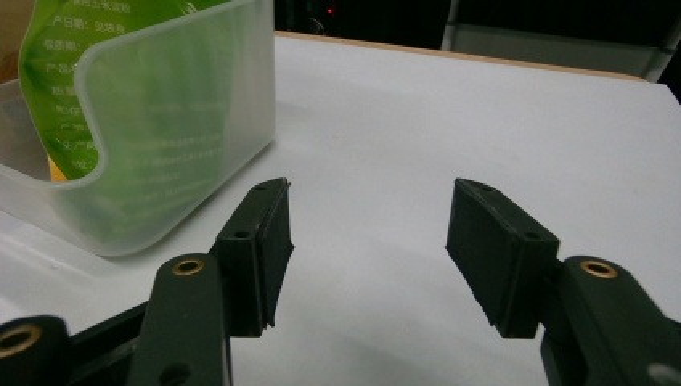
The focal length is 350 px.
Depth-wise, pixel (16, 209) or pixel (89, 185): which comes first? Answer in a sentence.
Pixel (89, 185) is closer to the camera.

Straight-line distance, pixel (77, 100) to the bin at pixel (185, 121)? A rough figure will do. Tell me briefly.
Around 41 millimetres.

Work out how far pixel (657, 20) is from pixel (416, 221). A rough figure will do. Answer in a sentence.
The distance is about 1544 millimetres.

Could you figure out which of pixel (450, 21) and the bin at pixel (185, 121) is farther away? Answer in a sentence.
The more distant is pixel (450, 21).

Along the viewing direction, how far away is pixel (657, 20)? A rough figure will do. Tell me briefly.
1167 millimetres or so.

